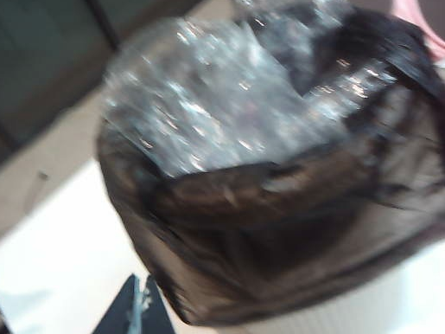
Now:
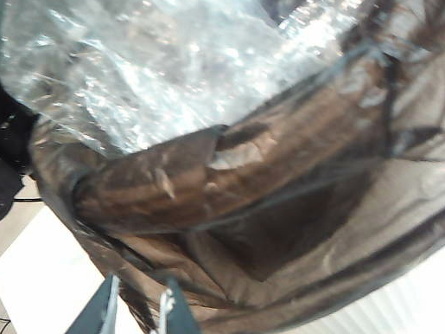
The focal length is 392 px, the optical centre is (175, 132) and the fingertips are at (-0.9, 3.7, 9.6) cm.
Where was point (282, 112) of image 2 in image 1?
[315, 161]
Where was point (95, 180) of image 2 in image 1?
[172, 186]
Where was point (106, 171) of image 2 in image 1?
[183, 181]
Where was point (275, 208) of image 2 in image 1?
[293, 224]
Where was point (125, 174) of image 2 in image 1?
[199, 185]
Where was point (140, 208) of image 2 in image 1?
[207, 210]
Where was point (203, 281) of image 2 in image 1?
[229, 273]
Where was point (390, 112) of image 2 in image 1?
[379, 172]
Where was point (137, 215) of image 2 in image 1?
[203, 215]
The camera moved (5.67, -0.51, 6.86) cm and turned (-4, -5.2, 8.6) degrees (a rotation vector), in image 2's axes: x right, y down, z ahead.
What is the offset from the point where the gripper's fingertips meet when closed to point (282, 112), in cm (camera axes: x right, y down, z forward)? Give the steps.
In image 1: (315, 161)
Lens distortion: small
Corrected for the turn = (315, 161) rotated by (4, 5.2, -8.6) degrees = (357, 109)
Disparity in x = 357 − 282 = 75 px
Pixels from centre = 357 − 175 = 182 px
Depth = (focal length × move right − pixels from centre × move ahead) ÷ disparity = (392 × 5.67 − 182 × 6.86) ÷ 75 = (2222.64 − 1248.52) ÷ 75 = 974.12 ÷ 75 = 13.0 cm
Right of the camera = (x − centre x) × depth ÷ focal length = (282 − 175) × 13.0 ÷ 392 = 3.5 cm
Down from the camera = (y − centre y) × depth ÷ focal length = (112 − 132) × 13.0 ÷ 392 = -0.7 cm
From the fingertips = (right, down, depth) − fingertips = (3.5, -0.7, 13.0) − (-0.9, 3.7, 9.6) = (4.4, -4.4, 3.4) cm
Between the fingers? no
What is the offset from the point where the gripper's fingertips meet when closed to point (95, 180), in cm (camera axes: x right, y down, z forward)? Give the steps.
In image 1: (172, 186)
Lens distortion: small
Corrected for the turn = (172, 186) rotated by (4, 5.2, -8.6) degrees = (213, 156)
Disparity in x = 213 − 95 = 118 px
Pixels from centre = 213 − 175 = 38 px
Depth = (focal length × move right − pixels from centre × move ahead) ÷ disparity = (392 × 5.67 − 38 × 6.86) ÷ 118 = (2222.64 − 260.68) ÷ 118 = 1961.96 ÷ 118 = 16.6 cm
Right of the camera = (x − centre x) × depth ÷ focal length = (95 − 175) × 16.6 ÷ 392 = -3.4 cm
Down from the camera = (y − centre y) × depth ÷ focal length = (180 − 132) × 16.6 ÷ 392 = 2.0 cm
From the fingertips = (right, down, depth) − fingertips = (-3.4, 2.0, 16.6) − (-0.9, 3.7, 9.6) = (-2.5, -1.7, 7.0) cm
Between the fingers? no
